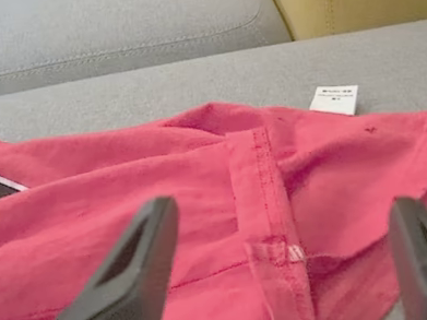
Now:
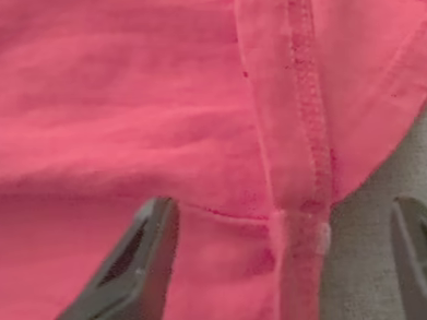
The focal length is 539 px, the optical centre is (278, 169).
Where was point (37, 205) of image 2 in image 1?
out of view
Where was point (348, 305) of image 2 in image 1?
out of view
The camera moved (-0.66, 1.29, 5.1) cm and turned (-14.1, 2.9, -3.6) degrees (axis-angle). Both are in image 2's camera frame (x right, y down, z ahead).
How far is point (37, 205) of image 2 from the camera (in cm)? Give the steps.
In image 1: out of view, so can't triangulate
Depth ≈ 14.2 cm
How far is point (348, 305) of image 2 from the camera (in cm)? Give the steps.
In image 1: out of view, so can't triangulate
Depth ≈ 13.5 cm
